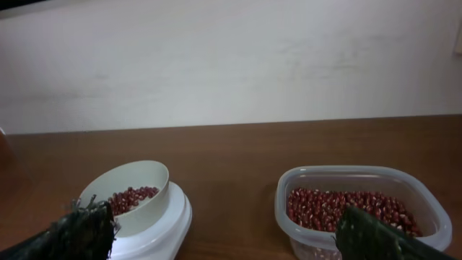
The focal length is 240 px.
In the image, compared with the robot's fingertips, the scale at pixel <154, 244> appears lower.
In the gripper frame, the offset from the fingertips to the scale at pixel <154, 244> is 9.3cm left, 17.8cm down and 13.2cm forward.
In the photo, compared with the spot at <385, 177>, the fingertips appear lower.
